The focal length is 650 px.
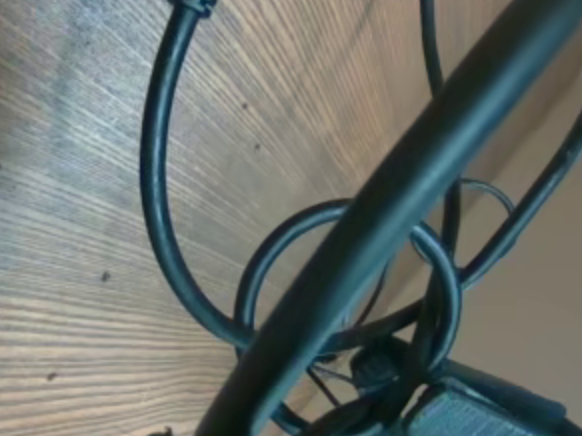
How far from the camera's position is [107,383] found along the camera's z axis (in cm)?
33.5

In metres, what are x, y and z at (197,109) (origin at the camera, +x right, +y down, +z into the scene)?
(-0.036, -0.041, 0.243)

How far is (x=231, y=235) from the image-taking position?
34.5cm

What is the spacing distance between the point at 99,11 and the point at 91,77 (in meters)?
0.021

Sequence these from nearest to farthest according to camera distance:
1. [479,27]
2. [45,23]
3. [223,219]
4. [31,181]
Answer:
[45,23]
[31,181]
[223,219]
[479,27]

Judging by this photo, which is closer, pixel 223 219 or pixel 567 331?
pixel 223 219

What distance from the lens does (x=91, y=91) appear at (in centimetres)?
19.1

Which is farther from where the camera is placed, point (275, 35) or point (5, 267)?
point (275, 35)

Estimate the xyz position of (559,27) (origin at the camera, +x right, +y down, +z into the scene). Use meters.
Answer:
(0.026, -0.019, 0.069)

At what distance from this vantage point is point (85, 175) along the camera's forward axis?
21.2cm

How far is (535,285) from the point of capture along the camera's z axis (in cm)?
94.1

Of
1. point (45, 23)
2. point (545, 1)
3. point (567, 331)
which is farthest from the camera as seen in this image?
point (567, 331)

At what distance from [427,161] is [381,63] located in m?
0.304

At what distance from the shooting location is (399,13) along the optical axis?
33.9cm

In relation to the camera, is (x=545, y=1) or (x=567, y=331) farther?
(x=567, y=331)

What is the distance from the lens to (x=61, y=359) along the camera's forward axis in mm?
280

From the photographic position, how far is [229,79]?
249 mm

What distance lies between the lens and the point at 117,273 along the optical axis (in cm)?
27.1

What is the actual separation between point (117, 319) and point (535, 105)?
70.5 centimetres

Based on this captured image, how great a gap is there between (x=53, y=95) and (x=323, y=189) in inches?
9.98

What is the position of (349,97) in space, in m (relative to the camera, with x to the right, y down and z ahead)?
(0.029, -0.064, 0.355)

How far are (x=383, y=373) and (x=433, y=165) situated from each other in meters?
0.132

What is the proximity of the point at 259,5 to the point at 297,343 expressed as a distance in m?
0.183
